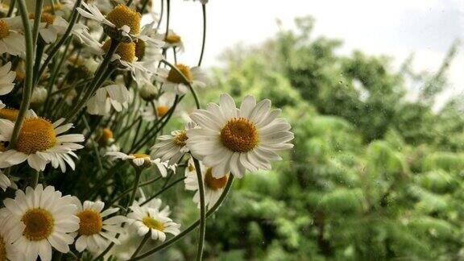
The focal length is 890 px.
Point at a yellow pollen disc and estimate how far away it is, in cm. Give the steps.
Pixel: (35, 135)
Edges: (16, 148), (52, 125)
Apparent span = sqrt((52 - 16)^2 + (148 - 125)^2) = 43 px
Physical span ≈ 1.5 cm
Depth = focal length * physical span / apparent span = 890 * 1.5 / 43 = 31.0 cm
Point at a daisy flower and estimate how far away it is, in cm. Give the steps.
Pixel: (238, 136)
Edges: (187, 139), (292, 133)
Apparent span = sqrt((292 - 187)^2 + (139 - 133)^2) = 105 px
Physical span ≈ 3.7 cm
Depth = focal length * physical span / apparent span = 890 * 3.7 / 105 = 31.4 cm
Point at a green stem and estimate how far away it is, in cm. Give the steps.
Pixel: (94, 81)
Edges: (68, 122), (118, 42)
Apparent span = sqrt((118 - 68)^2 + (122 - 42)^2) = 94 px
Physical span ≈ 3.4 cm
Depth = focal length * physical span / apparent span = 890 * 3.4 / 94 = 32.2 cm
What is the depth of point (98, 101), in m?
0.363
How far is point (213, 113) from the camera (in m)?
0.311
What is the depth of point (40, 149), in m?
0.317
